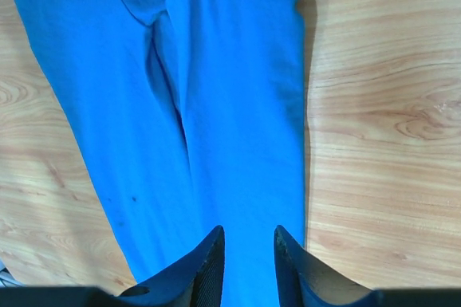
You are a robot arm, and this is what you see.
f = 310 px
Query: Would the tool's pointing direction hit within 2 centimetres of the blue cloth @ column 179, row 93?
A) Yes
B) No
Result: B
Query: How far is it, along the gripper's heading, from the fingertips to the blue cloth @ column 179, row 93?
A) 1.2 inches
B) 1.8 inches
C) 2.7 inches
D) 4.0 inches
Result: D
